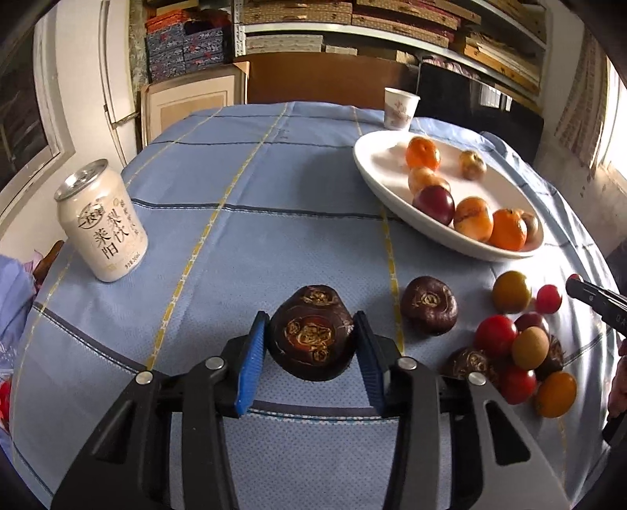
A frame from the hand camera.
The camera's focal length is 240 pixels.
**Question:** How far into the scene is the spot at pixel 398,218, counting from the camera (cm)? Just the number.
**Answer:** 22

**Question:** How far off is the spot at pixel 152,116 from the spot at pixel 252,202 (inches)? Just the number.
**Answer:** 53

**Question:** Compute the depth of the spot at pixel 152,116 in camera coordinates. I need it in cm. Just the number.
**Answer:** 96

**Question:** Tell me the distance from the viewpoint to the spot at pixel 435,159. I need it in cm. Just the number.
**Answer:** 25

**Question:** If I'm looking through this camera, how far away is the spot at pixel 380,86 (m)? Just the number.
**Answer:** 0.97

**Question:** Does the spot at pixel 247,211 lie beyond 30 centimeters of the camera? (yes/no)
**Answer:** No

